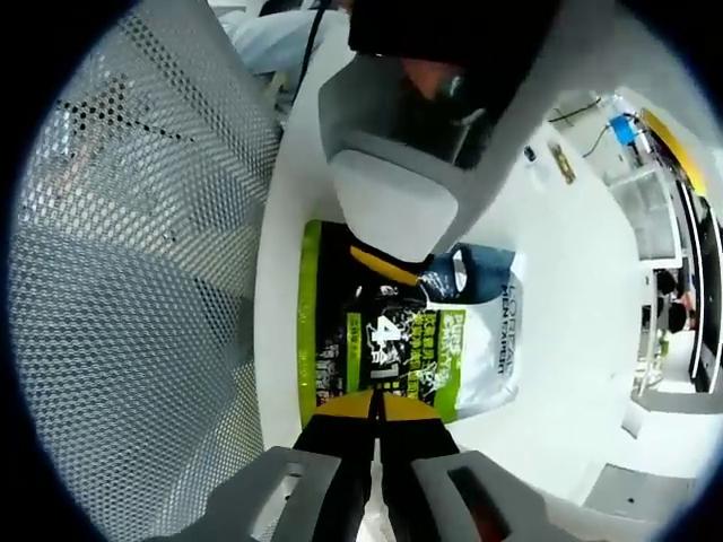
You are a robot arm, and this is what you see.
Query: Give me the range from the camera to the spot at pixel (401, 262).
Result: I'd estimate 2.9 in.
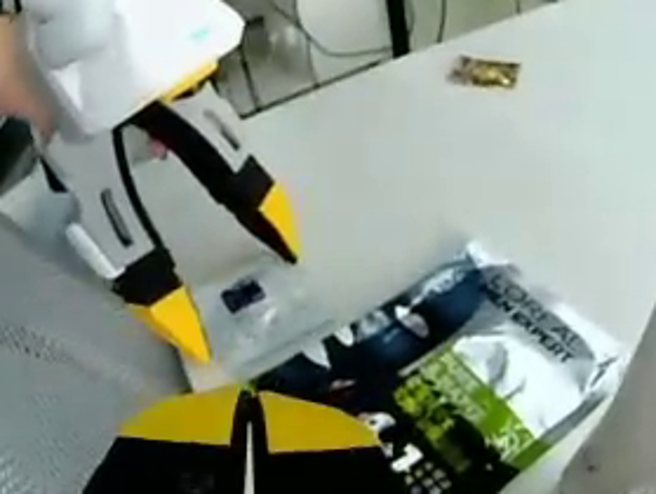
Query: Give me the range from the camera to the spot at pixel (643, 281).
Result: I'd estimate 9.5 in.
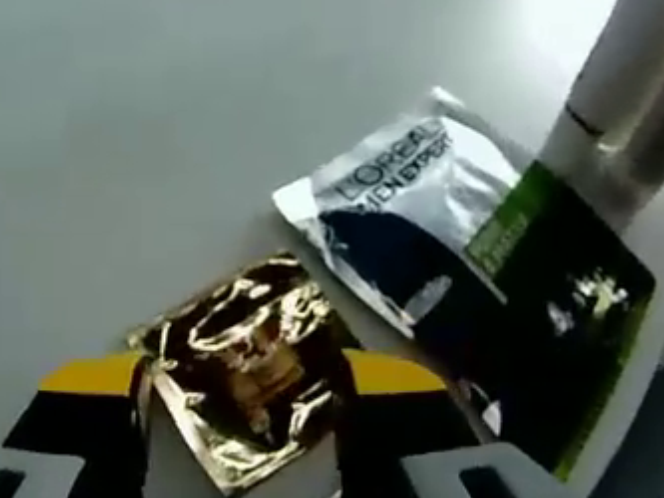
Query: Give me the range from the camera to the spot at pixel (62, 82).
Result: I'd estimate 6.9 in.
